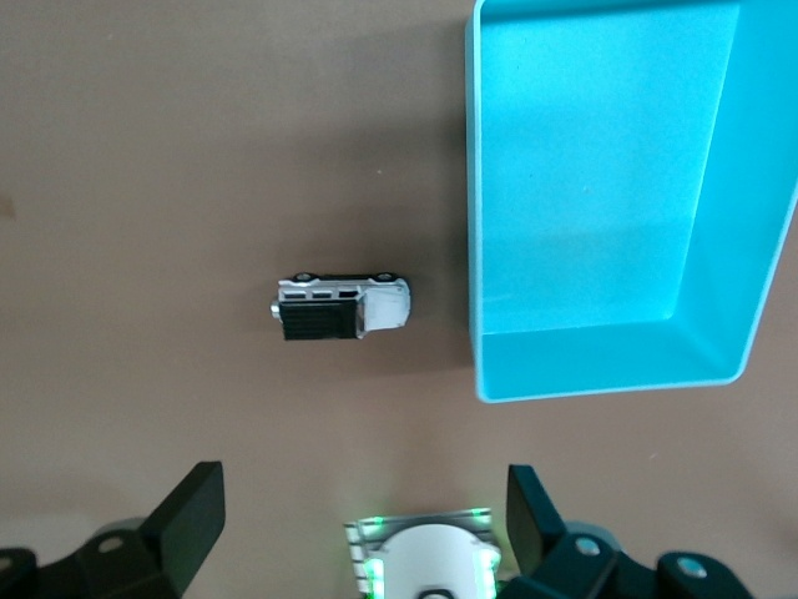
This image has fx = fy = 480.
Aligning the claw with the teal bin at <632, 125> in the gripper's frame takes 21.8 centimeters to the right and 18.4 centimeters up.
Only counting the approach direction, the teal bin at <632, 125> is forward of the fingertip plane by 28.2 centimeters.
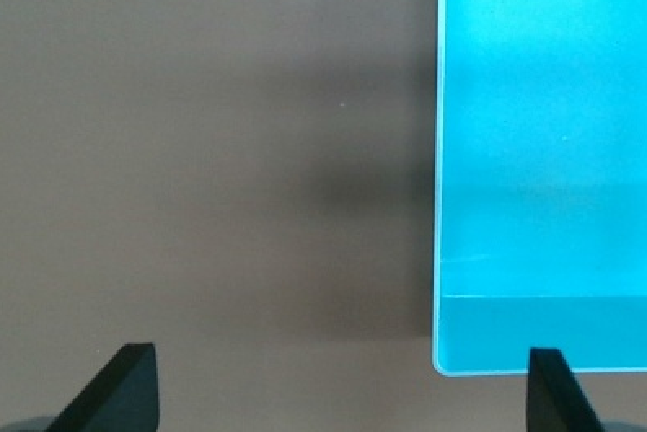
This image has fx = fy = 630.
Aligning the claw with the teal bin at <611, 75> in the gripper's frame takes 20.0 centimeters to the right and 6.6 centimeters up.
Only counting the approach direction, the teal bin at <611, 75> is forward of the fingertip plane by 37.2 centimeters.
